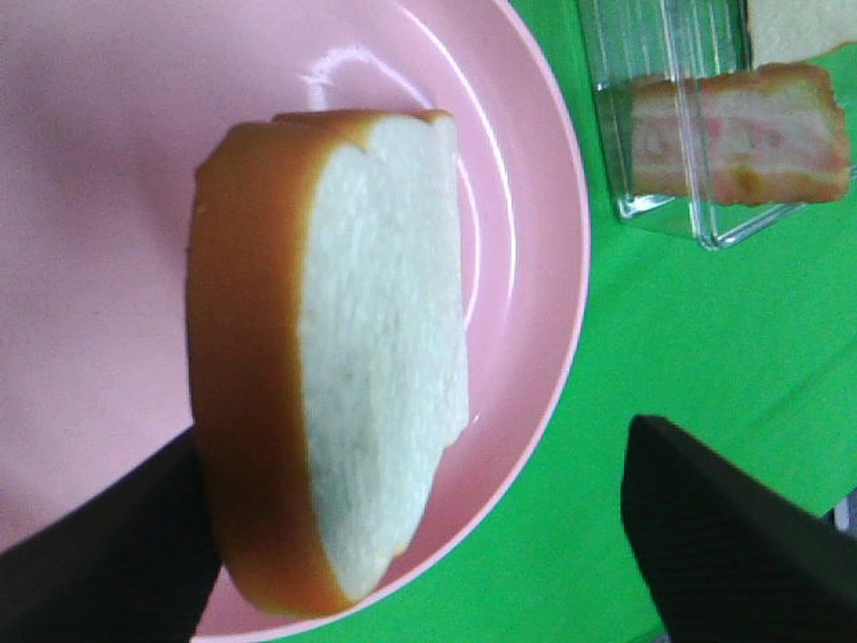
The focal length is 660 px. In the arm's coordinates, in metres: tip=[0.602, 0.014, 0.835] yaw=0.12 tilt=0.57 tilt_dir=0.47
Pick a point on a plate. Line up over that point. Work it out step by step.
Plate: pixel (121, 94)
Spot straight below the gripper: (253, 344)
Error right in the image: about -0.033 m
Error up in the image: about 0.070 m
Image right, in the arm's axes = (cos(yaw), sin(yaw)) = (cos(0.12), sin(0.12)) = (0.993, 0.120)
Image up, in the arm's axes = (-sin(yaw), cos(yaw)) = (-0.120, 0.993)
Move = error right * image right + error up * image up = -0.033 * (0.993, 0.120) + 0.070 * (-0.120, 0.993) = (-0.041, 0.066) m
Target = tip + move = (0.602, 0.014) + (-0.041, 0.066) = (0.561, 0.080) m
Length of the move = sqrt((-0.041)^2 + 0.066^2) = 0.078 m
Lined up to begin with (within 0.02 m)? 0.078 >= 0.02, so no
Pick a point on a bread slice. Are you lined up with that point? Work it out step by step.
Bread slice: pixel (790, 30)
Spot straight below the gripper: (253, 344)
Error right in the image: about 0.235 m
Error up in the image: about 0.118 m
Image right, in the arm's axes = (cos(yaw), sin(yaw)) = (cos(0.12), sin(0.12)) = (0.993, 0.120)
Image up, in the arm's axes = (-sin(yaw), cos(yaw)) = (-0.120, 0.993)
Move = error right * image right + error up * image up = 0.235 * (0.993, 0.120) + 0.118 * (-0.120, 0.993) = (0.219, 0.145) m
Target = tip + move = (0.602, 0.014) + (0.219, 0.145) = (0.821, 0.159) m
Length of the move = sqrt(0.219^2 + 0.145^2) = 0.263 m
Lined up (within 0.02 m)? 0.263 >= 0.02, so no
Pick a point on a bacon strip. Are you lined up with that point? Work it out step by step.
Bacon strip: pixel (774, 121)
Spot straight below the gripper: (253, 344)
Error right in the image: about 0.140 m
Error up in the image: about 0.071 m
Image right, in the arm's axes = (cos(yaw), sin(yaw)) = (cos(0.12), sin(0.12)) = (0.993, 0.120)
Image up, in the arm's axes = (-sin(yaw), cos(yaw)) = (-0.120, 0.993)
Move = error right * image right + error up * image up = 0.140 * (0.993, 0.120) + 0.071 * (-0.120, 0.993) = (0.131, 0.087) m
Target = tip + move = (0.602, 0.014) + (0.131, 0.087) = (0.733, 0.101) m
Length of the move = sqrt(0.131^2 + 0.087^2) = 0.157 m
Lined up (within 0.02 m)? 0.157 >= 0.02, so no
